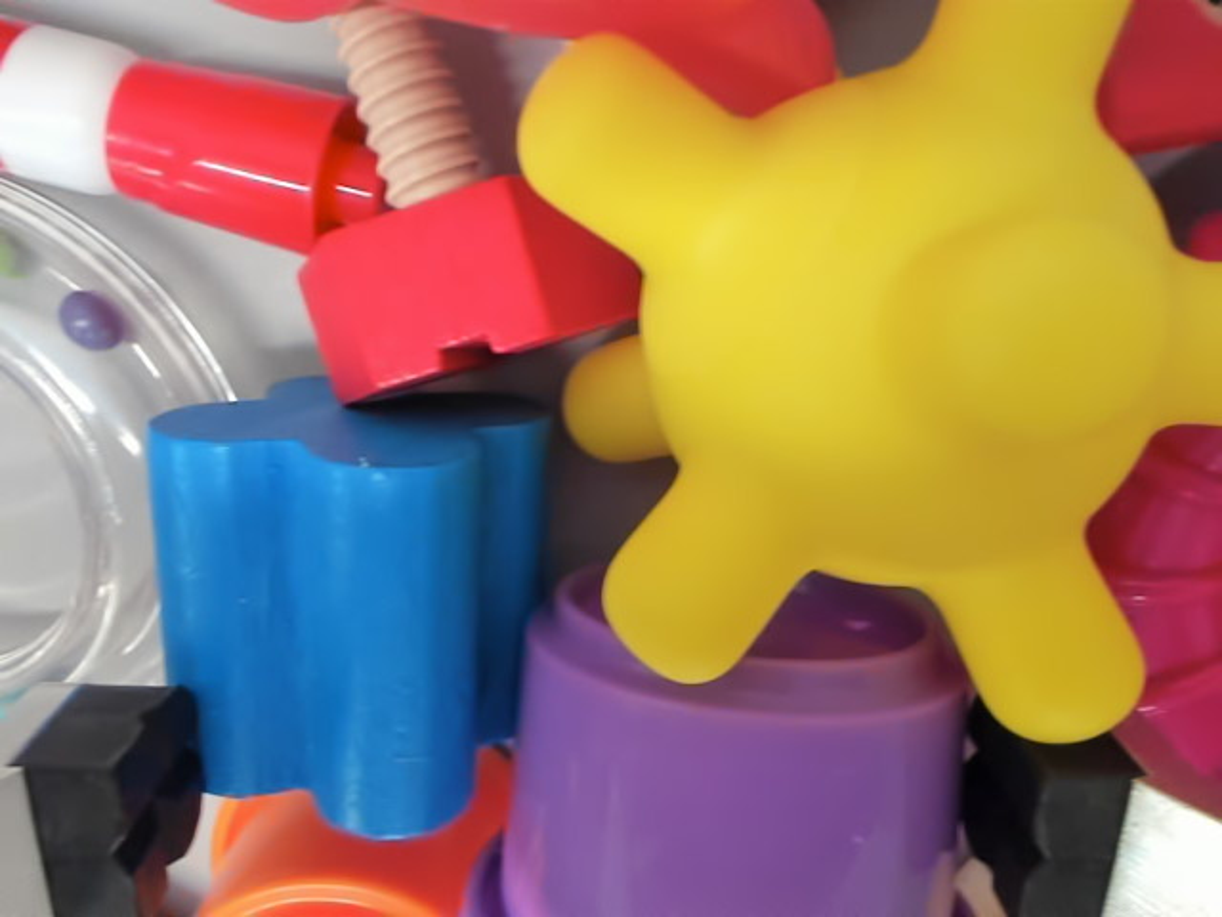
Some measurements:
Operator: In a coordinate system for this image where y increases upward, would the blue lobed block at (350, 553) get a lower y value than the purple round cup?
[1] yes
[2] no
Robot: 2
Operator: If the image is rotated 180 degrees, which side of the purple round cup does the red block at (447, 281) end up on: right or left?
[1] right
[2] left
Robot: 1
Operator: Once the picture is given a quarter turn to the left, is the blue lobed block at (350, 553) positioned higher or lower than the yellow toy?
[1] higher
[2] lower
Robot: 2
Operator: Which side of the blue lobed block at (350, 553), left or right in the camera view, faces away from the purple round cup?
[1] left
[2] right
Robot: 1
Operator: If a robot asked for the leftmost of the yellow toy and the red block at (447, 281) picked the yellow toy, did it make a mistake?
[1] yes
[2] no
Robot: 1
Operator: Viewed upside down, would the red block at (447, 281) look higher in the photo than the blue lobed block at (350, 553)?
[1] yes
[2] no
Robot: 2
